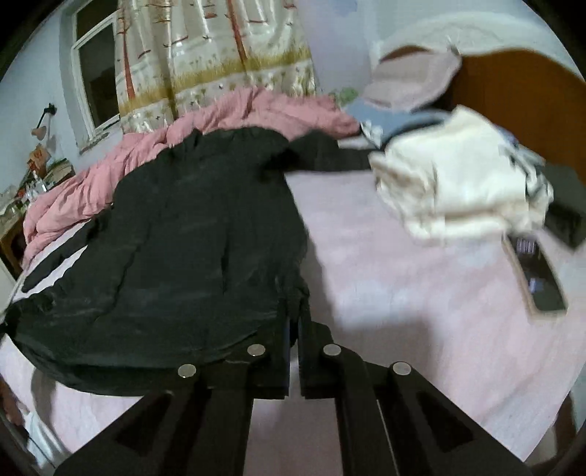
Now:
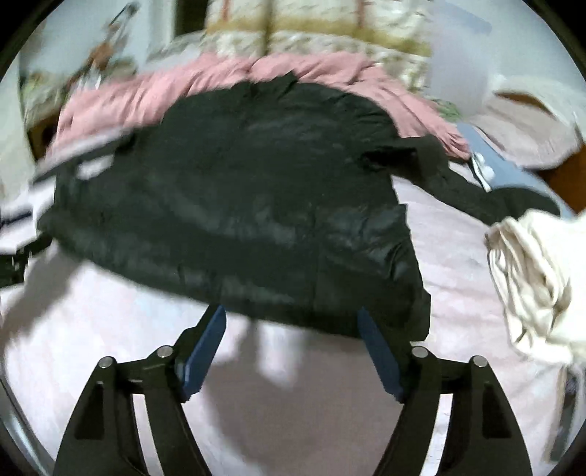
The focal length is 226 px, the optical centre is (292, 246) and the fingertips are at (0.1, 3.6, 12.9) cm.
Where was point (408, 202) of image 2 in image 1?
[300, 190]
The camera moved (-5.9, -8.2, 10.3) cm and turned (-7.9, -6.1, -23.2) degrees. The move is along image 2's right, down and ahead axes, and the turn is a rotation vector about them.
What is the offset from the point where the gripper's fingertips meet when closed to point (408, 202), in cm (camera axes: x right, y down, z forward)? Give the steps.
Match in image 1: (300, 190)
Lens distortion: too large to triangulate
Depth by eye ≈ 29.6 cm
Right of the camera ≈ 17.1 cm
Down from the camera ≈ -6.5 cm
Offset = (right, down, depth) - fingertips = (17.1, -6.5, 29.6) - (0.1, 3.6, 12.9) = (17.0, -10.1, 16.7) cm
Would closing now pinch that exact spot? no
